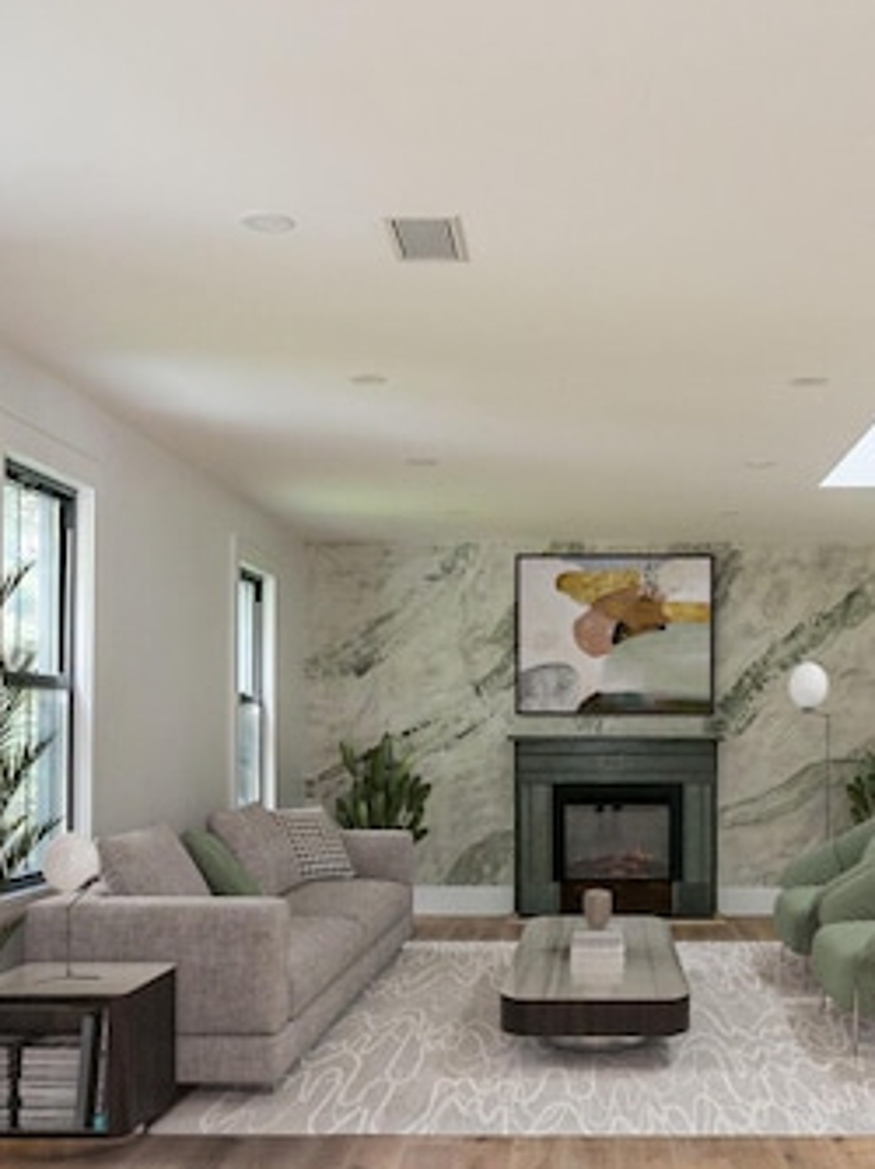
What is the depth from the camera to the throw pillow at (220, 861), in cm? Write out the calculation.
Edges: (197, 827), (237, 897)
Actual size parallel to the image plane ~ 32.8 cm
Apparent size = sqrt((237 - 197)**2 + (897 - 827)**2) = 81 px
Focal length ~ 1350 px
Depth = focal length * actual size / apparent size = 1350 * 32.8 / 81 = 546.7 cm
